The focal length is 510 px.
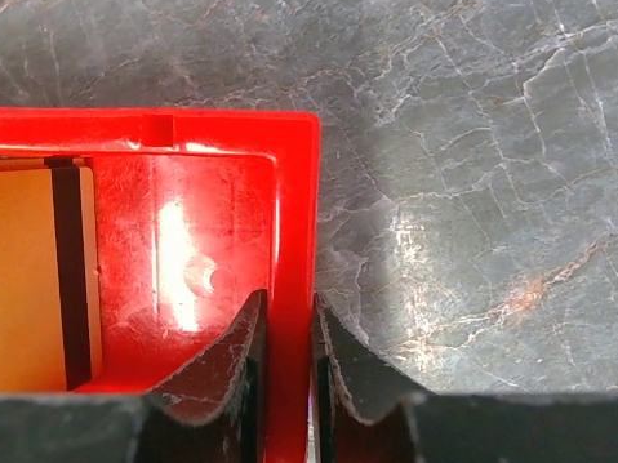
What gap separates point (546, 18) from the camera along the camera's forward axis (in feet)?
0.57

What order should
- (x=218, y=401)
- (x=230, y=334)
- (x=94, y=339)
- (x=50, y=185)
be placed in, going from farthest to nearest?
(x=94, y=339)
(x=50, y=185)
(x=230, y=334)
(x=218, y=401)

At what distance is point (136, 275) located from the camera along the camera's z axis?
19.2cm

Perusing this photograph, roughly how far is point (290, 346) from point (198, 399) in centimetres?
5.0

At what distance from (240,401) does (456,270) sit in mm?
135

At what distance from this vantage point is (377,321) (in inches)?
7.74

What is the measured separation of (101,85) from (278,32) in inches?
2.74

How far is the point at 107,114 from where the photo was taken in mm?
111

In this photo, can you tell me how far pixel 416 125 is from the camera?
0.600ft

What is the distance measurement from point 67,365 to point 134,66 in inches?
4.51

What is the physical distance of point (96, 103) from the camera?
19.0 cm

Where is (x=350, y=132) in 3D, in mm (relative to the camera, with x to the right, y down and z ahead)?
(15, -36, 185)

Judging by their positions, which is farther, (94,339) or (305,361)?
(94,339)

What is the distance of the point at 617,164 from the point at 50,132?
18.0 cm

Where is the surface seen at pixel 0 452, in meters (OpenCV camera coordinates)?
(-0.020, 0.014, 0.031)

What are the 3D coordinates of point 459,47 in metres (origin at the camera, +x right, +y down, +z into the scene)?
(0.052, -0.064, 0.177)

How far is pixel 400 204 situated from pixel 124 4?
12.5 cm

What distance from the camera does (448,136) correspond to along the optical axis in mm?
183

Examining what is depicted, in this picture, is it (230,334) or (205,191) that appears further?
(205,191)

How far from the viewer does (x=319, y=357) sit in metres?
0.10

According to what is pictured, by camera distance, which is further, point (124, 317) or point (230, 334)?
point (124, 317)

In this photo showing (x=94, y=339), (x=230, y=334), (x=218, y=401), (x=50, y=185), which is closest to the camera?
(x=218, y=401)

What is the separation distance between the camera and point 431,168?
0.607ft
